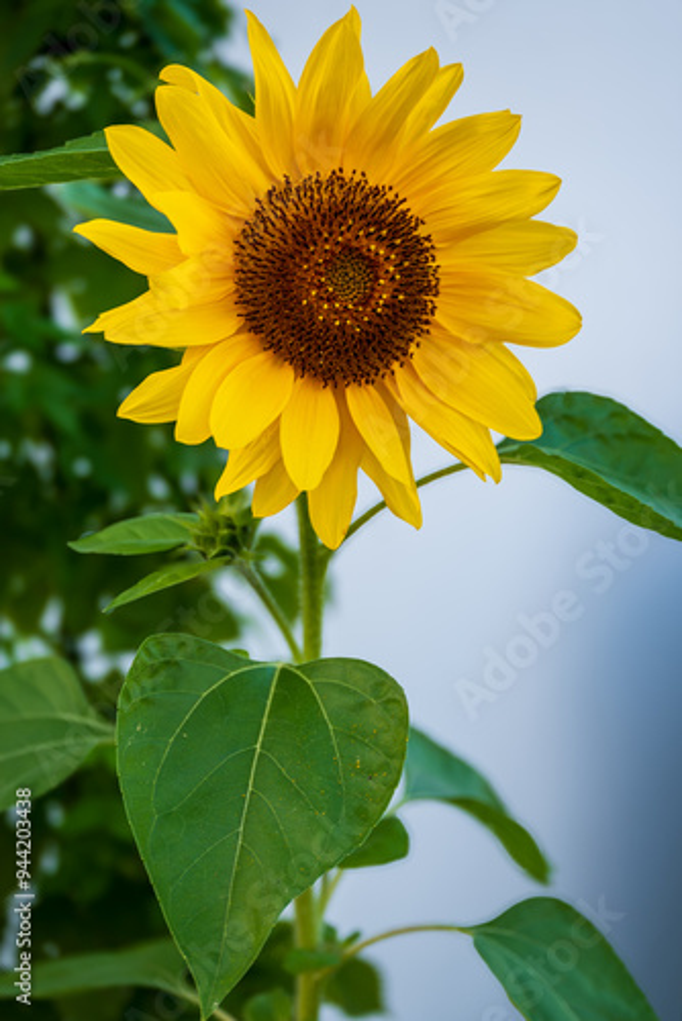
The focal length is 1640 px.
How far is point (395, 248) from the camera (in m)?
0.463
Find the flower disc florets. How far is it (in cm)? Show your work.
Pixel: (335, 278)
Edge pixels: (280, 184), (391, 370)
Span in pixels = sqrt((391 - 280)**2 + (370 - 184)**2) = 217 px
Physical span ~ 6.1 cm
Depth = focal length * physical span / span in pixels = 1640 * 6.1 / 217 = 46.1 cm
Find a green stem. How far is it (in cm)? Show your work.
Pixel: (311, 582)
Edge pixels: (303, 495), (315, 658)
Span in pixels = sqrt((315 - 303)**2 + (658 - 495)**2) = 163 px
Physical span ~ 4.9 cm
Depth = focal length * physical span / span in pixels = 1640 * 4.9 / 163 = 49.3 cm
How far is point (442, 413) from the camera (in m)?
0.452
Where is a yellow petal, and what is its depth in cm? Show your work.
Pixel: (272, 99)
Edge pixels: (254, 15), (284, 172)
Span in pixels = sqrt((284 - 254)**2 + (172 - 15)**2) = 160 px
Physical span ~ 4.3 cm
Depth = focal length * physical span / span in pixels = 1640 * 4.3 / 160 = 44.1 cm
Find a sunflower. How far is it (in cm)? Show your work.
Pixel: (333, 274)
Edge pixels: (252, 17), (419, 523)
Span in pixels = sqrt((419 - 252)**2 + (523 - 17)**2) = 533 px
Physical span ~ 14.7 cm
Depth = focal length * physical span / span in pixels = 1640 * 14.7 / 533 = 45.2 cm
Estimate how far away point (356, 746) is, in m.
0.437
